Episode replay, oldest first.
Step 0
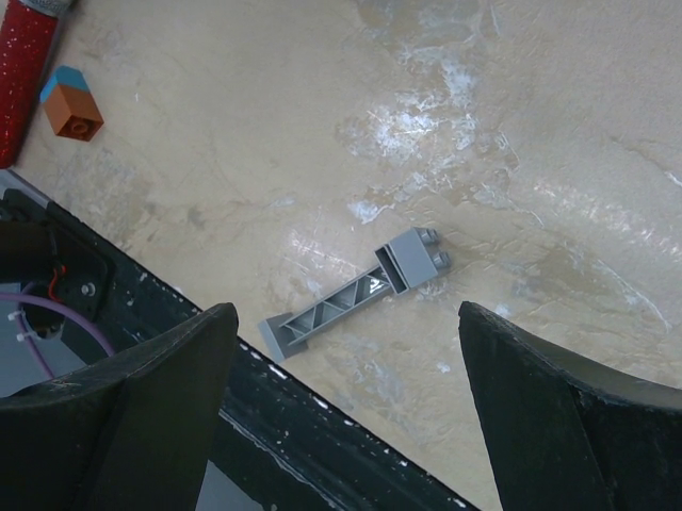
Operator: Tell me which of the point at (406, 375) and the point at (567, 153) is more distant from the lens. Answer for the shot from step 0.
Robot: point at (406, 375)
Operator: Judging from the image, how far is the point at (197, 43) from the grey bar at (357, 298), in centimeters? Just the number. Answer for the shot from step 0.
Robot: 25.9
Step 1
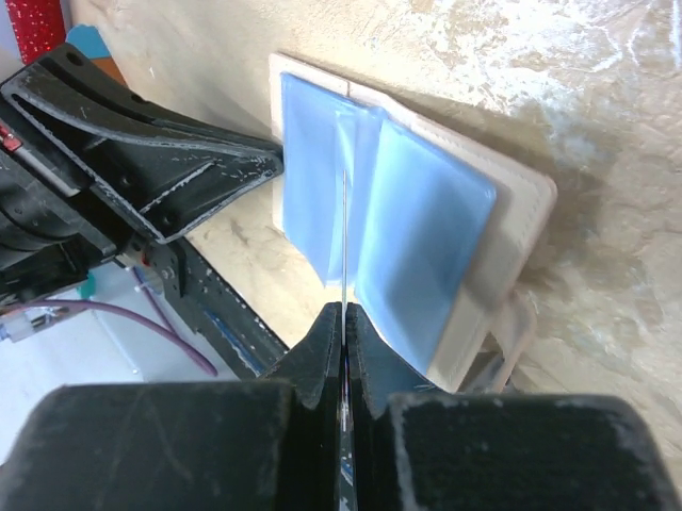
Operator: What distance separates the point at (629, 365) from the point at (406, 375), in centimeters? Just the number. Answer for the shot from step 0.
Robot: 13.0
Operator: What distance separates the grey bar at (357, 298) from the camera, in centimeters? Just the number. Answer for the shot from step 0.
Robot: 27.6
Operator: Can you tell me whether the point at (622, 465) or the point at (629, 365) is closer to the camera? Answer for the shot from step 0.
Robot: point at (622, 465)
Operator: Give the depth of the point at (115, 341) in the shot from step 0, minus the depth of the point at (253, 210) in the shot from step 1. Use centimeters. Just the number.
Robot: 12.1
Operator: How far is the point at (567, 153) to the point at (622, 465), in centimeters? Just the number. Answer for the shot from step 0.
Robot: 21.2
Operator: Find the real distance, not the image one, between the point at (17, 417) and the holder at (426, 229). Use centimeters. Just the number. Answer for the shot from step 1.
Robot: 282.4
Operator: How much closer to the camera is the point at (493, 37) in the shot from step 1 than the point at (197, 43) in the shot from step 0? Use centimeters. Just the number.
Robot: 21.4
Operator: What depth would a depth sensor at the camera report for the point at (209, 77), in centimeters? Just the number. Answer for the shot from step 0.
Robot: 34.6
